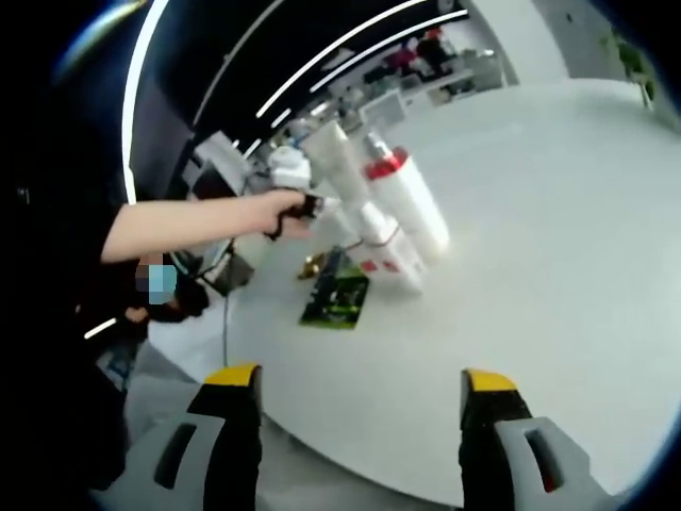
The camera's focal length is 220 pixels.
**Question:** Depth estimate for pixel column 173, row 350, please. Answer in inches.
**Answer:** Somewhere near 18.3 in.

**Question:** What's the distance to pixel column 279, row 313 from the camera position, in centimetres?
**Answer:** It's 38.8 cm away.

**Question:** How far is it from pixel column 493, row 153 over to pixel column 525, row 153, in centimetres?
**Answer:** It's about 6.4 cm.

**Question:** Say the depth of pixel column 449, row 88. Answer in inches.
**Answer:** Approximately 67.5 in.

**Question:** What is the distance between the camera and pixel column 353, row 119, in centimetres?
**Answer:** 244.5 cm, roughly.

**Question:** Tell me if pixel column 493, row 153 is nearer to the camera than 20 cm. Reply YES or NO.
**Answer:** NO

